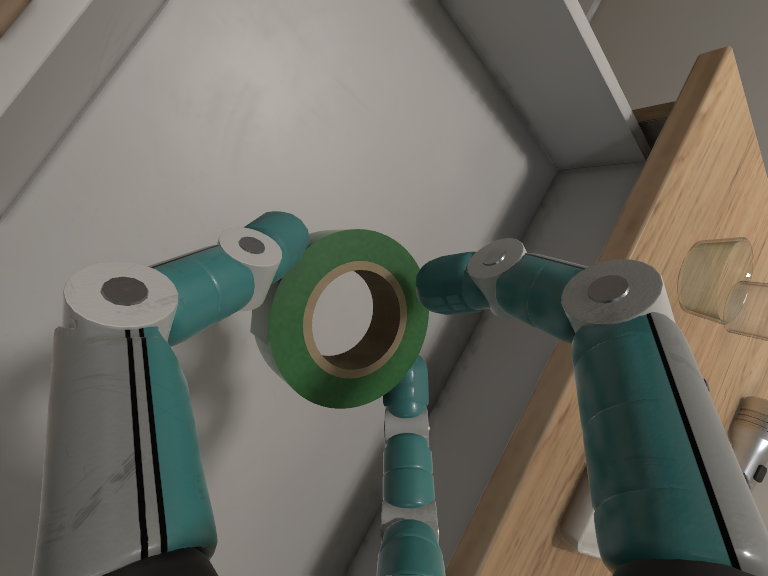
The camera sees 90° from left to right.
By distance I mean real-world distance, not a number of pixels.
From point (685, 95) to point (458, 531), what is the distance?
0.386 m

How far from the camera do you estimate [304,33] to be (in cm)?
27.1

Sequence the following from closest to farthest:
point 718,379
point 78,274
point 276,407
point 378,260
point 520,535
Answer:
point 78,274 → point 378,260 → point 520,535 → point 276,407 → point 718,379

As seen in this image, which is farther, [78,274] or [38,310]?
[38,310]

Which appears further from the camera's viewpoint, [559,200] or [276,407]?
[559,200]

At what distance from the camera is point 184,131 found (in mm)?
243

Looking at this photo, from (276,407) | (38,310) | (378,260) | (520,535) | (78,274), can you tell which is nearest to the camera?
(78,274)

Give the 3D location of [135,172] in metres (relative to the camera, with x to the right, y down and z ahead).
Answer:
(-0.150, -0.070, 0.233)

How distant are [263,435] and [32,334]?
0.530 feet

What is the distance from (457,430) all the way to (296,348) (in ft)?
0.925

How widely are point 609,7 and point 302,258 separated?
156.8cm

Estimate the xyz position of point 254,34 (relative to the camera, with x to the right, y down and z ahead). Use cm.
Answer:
(-8.5, -16.7, 25.5)

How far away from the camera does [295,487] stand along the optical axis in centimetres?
32.7

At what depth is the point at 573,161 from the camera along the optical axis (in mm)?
411

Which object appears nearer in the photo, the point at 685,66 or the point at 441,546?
the point at 441,546

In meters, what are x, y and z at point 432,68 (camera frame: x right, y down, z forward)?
(0.041, -0.187, 0.329)

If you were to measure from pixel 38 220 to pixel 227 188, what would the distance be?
4.02 inches

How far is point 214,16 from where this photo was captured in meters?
0.241

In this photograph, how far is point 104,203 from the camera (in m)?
0.228

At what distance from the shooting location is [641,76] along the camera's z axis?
967 millimetres

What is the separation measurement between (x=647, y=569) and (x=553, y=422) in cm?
22.6

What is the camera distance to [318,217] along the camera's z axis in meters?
0.298

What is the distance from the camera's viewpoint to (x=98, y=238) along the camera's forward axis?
229 millimetres
